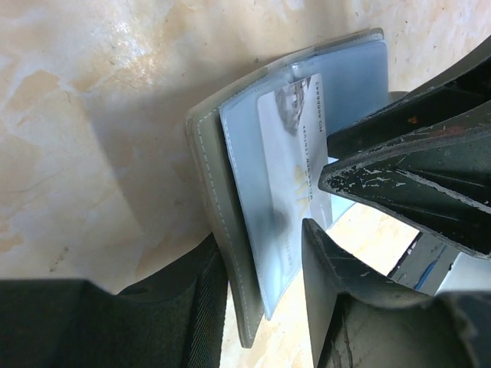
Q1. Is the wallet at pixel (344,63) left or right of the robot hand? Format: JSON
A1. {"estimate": "right"}

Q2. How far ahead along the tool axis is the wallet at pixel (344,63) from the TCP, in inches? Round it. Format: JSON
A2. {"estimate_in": 3}

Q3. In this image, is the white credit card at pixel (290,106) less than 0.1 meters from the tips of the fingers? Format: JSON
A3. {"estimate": true}

